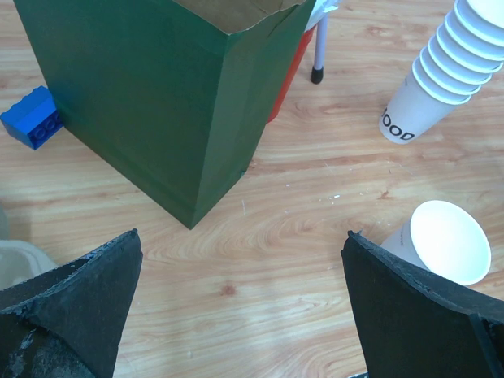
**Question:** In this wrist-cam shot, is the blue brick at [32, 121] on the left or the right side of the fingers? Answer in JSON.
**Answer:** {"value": "left"}

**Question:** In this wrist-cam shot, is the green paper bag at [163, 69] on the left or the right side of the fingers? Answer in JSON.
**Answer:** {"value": "left"}

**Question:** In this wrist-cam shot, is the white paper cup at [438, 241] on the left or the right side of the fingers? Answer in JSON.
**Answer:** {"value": "right"}

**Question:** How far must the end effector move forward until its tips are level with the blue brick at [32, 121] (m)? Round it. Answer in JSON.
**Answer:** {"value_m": 0.23}

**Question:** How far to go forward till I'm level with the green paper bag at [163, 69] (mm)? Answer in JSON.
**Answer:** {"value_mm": 125}

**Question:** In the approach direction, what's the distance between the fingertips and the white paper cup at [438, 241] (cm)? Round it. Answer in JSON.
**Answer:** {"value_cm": 10}

